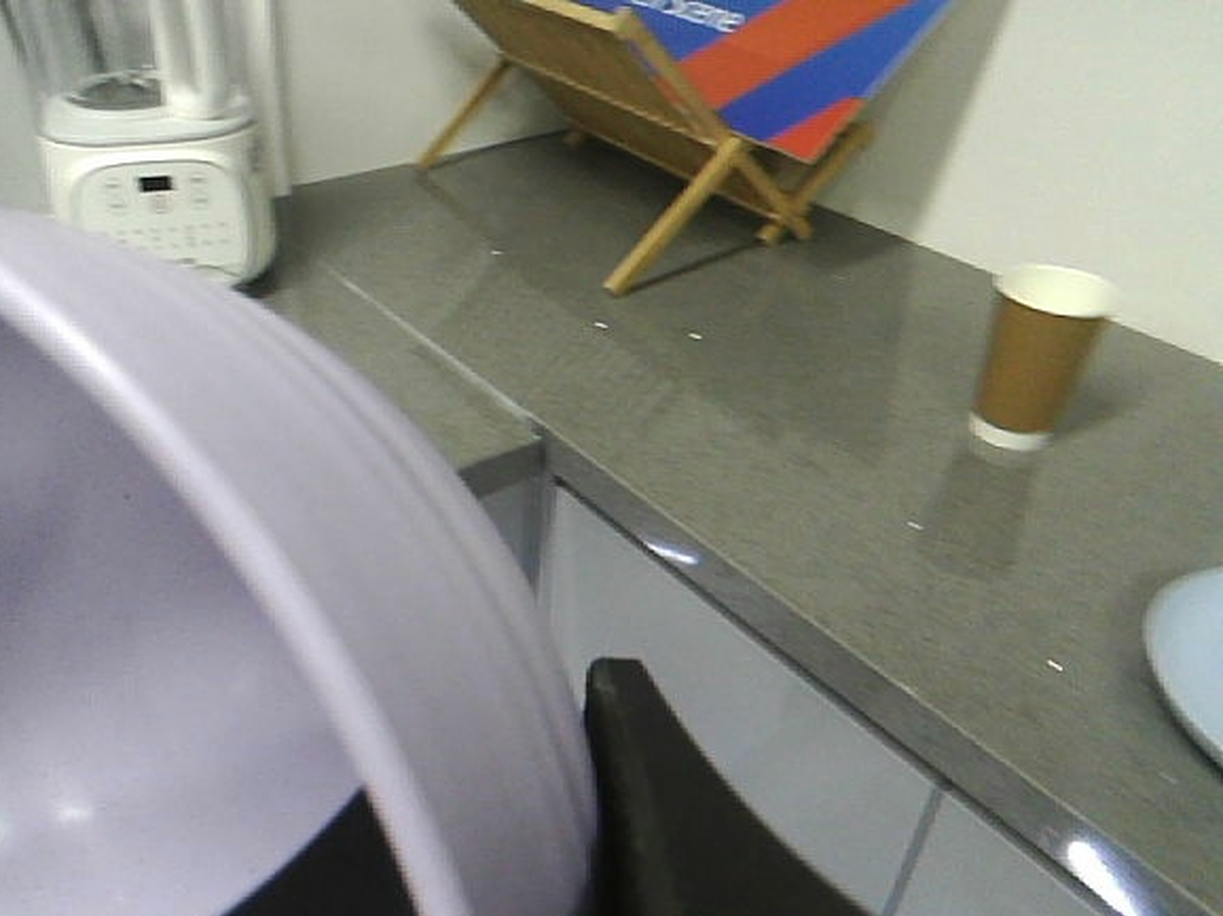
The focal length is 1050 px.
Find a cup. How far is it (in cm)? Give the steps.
Location: (1039, 352)
Opposite edges: (1023, 453), (1058, 268)
Apparent span = √((1058 − 1023)² + (453 − 268)²) = 188 px
True span ≈ 14.9 cm
Distance = focal length × true span / apparent span = 1050 × 14.9 / 188 = 83.2 cm
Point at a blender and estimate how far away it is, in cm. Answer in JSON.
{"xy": [149, 132], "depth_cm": 94.9}
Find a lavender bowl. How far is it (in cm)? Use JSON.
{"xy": [144, 635], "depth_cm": 16.1}
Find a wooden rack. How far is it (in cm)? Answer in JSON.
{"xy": [663, 127], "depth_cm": 113.5}
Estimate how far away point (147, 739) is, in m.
0.163
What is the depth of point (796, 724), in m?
0.735
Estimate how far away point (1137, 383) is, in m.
0.958
